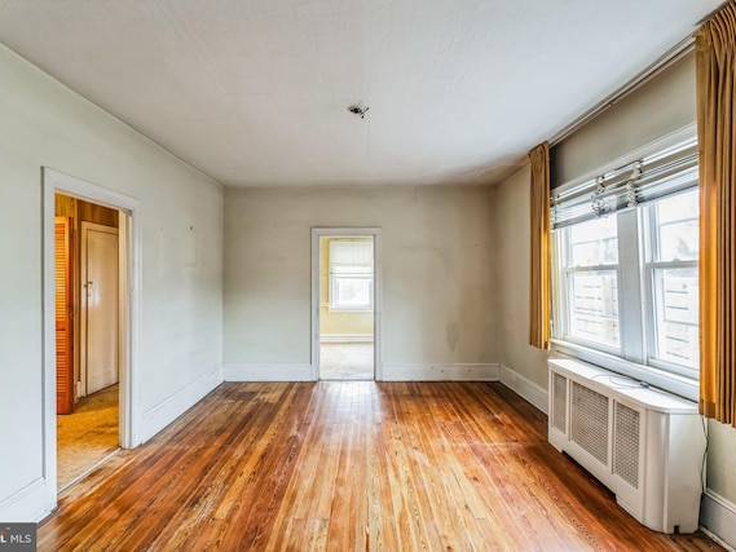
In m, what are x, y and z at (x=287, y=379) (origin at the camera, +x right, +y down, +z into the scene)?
(-1.09, 1.40, 4.71)

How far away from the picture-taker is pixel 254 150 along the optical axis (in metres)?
3.31

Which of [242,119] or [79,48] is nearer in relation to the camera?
[79,48]

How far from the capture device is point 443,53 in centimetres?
190

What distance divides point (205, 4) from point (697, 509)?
3.49m

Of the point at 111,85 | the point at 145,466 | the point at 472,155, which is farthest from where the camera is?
the point at 472,155

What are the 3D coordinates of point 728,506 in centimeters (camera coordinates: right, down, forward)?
(183, 117, 181)

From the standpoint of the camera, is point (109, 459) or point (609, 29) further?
point (109, 459)

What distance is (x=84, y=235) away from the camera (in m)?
3.88

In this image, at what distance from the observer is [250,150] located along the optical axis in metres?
3.31

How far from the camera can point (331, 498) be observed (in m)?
2.18

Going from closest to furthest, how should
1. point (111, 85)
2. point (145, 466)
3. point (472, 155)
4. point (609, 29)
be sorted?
point (609, 29) < point (111, 85) < point (145, 466) < point (472, 155)

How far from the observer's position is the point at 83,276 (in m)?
3.89

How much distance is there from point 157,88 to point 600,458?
370 centimetres

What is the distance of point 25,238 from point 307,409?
108 inches

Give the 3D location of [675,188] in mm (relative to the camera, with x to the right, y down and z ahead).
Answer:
(1784, -509, 2068)

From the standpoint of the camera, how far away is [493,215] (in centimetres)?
474

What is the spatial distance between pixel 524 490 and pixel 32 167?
355 centimetres

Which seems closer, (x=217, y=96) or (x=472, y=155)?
(x=217, y=96)

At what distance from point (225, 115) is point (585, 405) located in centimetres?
332

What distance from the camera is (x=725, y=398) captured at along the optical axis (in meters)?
1.63

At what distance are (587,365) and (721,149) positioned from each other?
175cm

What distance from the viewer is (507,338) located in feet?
14.7
